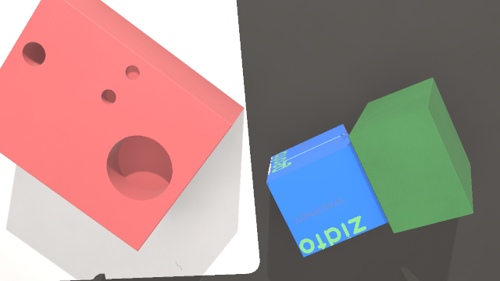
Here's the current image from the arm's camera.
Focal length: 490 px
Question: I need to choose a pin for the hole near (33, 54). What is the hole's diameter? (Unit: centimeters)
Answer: 1.4 centimeters.

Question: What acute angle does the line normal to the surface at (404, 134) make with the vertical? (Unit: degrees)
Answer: 18°.

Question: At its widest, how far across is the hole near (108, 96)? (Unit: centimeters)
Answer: 0.9 centimeters.

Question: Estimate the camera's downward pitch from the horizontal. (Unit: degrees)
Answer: 77°.

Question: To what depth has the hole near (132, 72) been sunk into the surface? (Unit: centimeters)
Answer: 0.3 centimeters.

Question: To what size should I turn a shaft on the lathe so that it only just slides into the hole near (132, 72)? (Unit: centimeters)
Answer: 0.9 centimeters.

